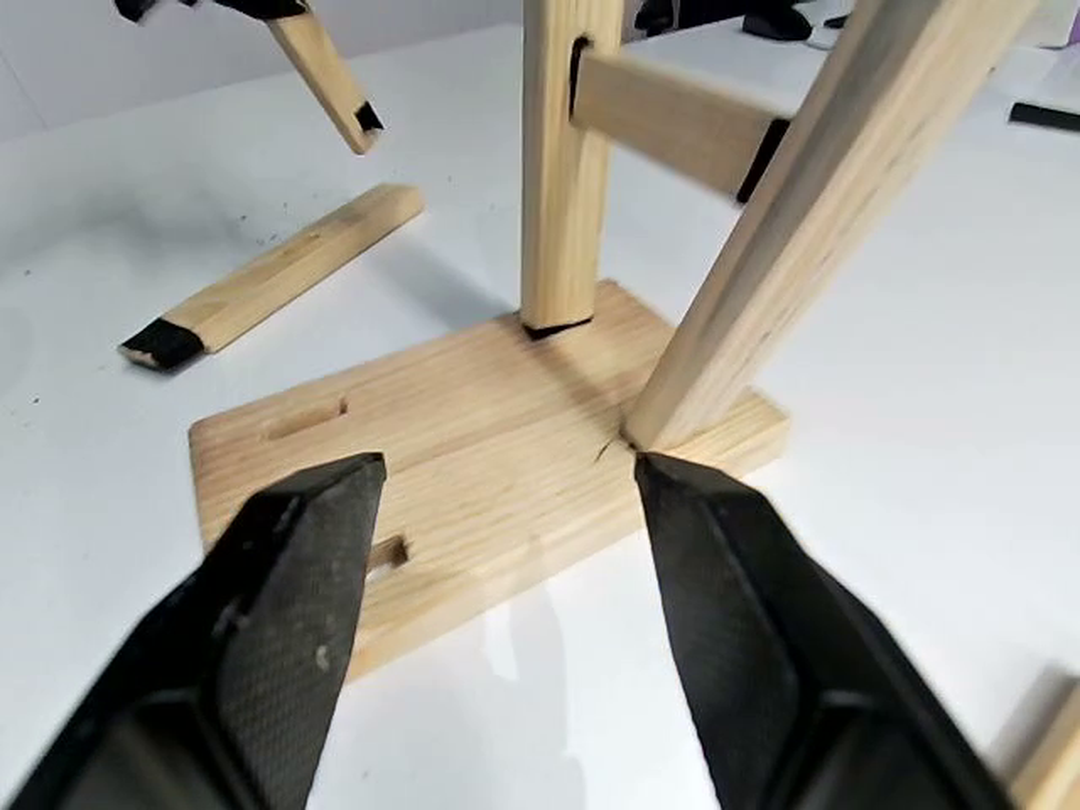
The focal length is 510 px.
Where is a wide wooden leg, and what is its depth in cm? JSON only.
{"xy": [564, 159], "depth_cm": 20.9}
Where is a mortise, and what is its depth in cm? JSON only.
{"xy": [301, 421], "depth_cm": 23.5}
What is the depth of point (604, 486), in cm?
20.0
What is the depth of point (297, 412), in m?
0.236
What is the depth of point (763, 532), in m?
0.067
